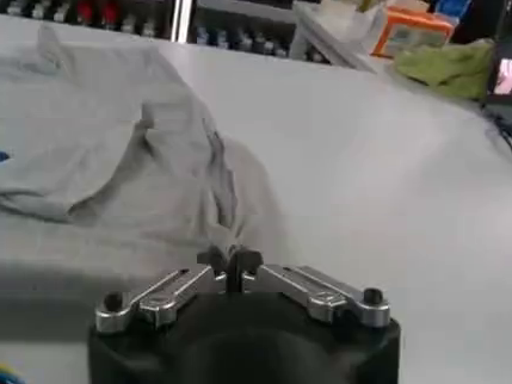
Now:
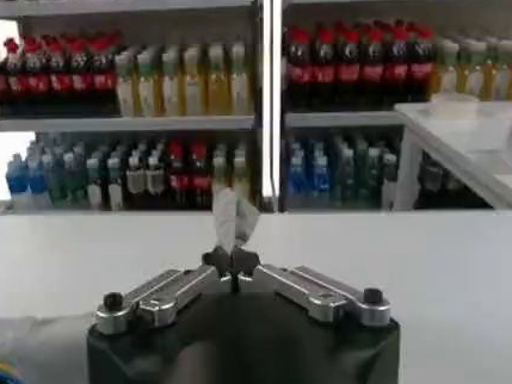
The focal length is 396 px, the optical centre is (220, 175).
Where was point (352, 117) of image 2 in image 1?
[256, 7]
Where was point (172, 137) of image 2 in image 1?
[79, 1]
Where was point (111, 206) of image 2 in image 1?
hidden
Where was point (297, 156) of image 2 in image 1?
[202, 38]
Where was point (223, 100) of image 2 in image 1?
out of view
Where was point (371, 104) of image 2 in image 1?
[274, 0]
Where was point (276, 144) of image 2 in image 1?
[185, 18]
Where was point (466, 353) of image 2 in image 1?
[313, 120]
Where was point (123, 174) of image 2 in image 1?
hidden
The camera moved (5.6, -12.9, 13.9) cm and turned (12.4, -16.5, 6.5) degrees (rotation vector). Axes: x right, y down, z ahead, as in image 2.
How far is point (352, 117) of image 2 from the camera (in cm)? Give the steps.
Same point in image 1: (256, 7)
Lens distortion: small
Corrected for the turn = (256, 7) rotated by (-12.4, 16.5, -6.5) degrees = (356, 85)
Parallax in y = 85 - 117 = -32 px
Pixels from centre = 85 - 175 = -90 px
Depth = (focal length * move down - pixels from centre * move ahead) / parallax = (396 * (-12.9) - (-90) * 13.9) / (-32) = (-5108.4 - (-1251)) / (-32) = -3857.4 / (-32) = 120.5 cm
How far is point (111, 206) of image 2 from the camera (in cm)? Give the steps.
Same point in image 1: hidden, so can't triangulate
Depth by eye: about 139.4 cm
